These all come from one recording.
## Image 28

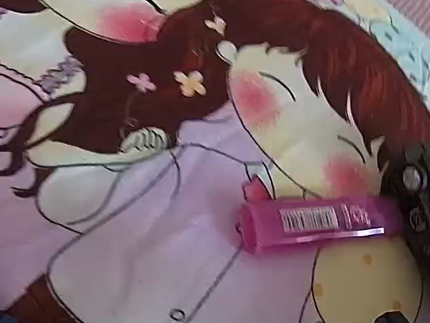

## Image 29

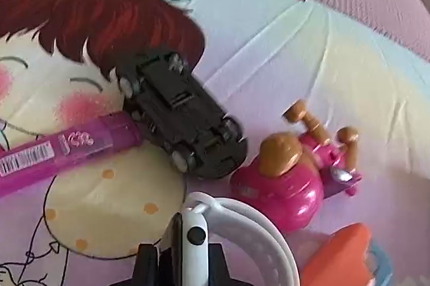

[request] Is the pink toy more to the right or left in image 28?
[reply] Right
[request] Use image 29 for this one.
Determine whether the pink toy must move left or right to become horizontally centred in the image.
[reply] Right
